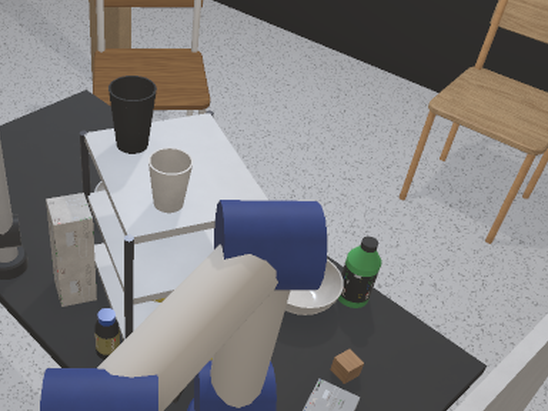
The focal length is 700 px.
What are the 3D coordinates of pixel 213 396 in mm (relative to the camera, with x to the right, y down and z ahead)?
(-88, 279, 1011)

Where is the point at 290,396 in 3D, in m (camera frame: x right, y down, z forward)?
(0.028, 0.328, 1.207)

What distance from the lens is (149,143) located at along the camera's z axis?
47.72 inches

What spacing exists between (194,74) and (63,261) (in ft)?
5.454

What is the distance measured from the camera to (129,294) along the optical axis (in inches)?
43.14

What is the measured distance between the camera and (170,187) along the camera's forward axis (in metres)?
1.040

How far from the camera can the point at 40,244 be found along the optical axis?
139.0cm

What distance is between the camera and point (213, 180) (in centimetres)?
115.7

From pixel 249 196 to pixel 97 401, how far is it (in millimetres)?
552

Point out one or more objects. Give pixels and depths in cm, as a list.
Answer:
- box (72,249): 119.1 cm
- bottle (106,333): 115.5 cm

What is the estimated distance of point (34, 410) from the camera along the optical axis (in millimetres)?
2028

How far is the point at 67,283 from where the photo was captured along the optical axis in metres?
1.240

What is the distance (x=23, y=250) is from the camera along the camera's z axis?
132.4 cm

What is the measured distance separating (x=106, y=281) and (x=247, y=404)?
1.441 feet

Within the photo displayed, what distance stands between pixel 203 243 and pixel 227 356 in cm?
34.1
